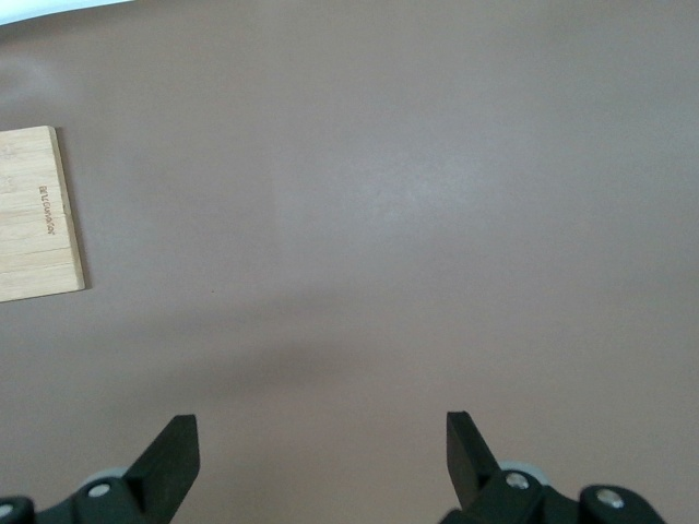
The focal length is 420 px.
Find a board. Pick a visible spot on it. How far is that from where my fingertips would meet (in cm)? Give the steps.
Where the fingertips would meet: at (324, 417), depth ≈ 16.4 cm
Board: at (39, 257), depth ≈ 60.3 cm
Forward = object depth - fingertip depth = 60.3 - 16.4 = 43.9 cm
Right of the fingertips ≈ -43.9 cm
Down from the fingertips ≈ -6.9 cm
Distance = √(forward² + right² + down²) = √(43.9² + (-43.9)² + (-6.9)²) = 62.5 cm
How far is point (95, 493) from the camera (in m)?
0.10
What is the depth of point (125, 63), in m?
0.60
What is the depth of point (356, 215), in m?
0.61
